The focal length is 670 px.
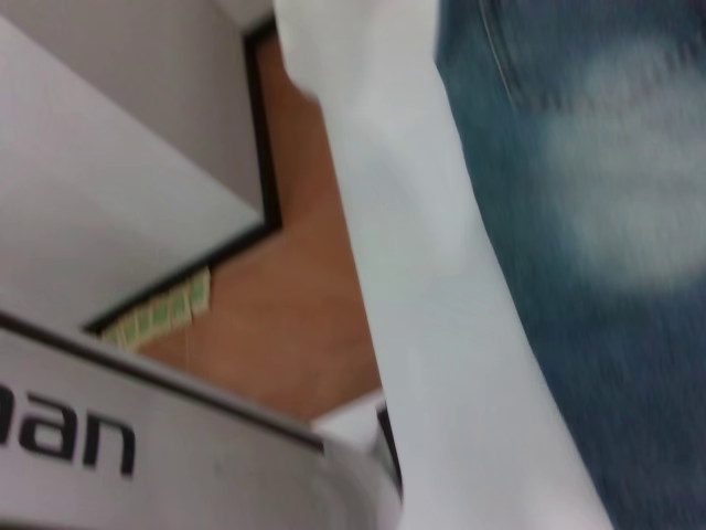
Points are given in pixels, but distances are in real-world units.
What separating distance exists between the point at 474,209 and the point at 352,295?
998 mm

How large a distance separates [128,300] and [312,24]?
131.7cm

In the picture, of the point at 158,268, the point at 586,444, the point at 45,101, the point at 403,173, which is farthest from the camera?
the point at 158,268

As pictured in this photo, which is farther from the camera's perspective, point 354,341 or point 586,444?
point 354,341

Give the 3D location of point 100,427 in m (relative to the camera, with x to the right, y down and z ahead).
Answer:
(-0.187, 0.116, 0.486)

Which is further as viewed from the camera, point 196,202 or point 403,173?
point 196,202

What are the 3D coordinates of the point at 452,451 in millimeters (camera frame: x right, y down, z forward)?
(44, 88, 320)

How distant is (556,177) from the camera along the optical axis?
0.356 meters

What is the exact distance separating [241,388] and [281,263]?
29.4 cm

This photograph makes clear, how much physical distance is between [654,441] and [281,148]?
1.528 m

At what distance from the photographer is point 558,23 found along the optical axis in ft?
1.322

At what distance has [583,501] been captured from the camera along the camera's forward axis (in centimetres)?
28.0

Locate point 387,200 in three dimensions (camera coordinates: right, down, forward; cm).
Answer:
(1.7, -4.1, 41.6)

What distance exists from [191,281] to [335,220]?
0.424 metres

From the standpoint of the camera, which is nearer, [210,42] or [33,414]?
[33,414]

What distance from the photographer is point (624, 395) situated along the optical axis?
0.289m

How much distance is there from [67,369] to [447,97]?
0.330 m

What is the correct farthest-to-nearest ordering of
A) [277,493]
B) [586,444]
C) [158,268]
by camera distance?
1. [158,268]
2. [277,493]
3. [586,444]

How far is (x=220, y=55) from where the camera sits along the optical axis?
1.781 m

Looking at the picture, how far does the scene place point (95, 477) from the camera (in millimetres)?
457

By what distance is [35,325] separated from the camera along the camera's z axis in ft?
1.618

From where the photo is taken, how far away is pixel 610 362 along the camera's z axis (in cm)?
29.8

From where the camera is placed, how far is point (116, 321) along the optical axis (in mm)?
1754
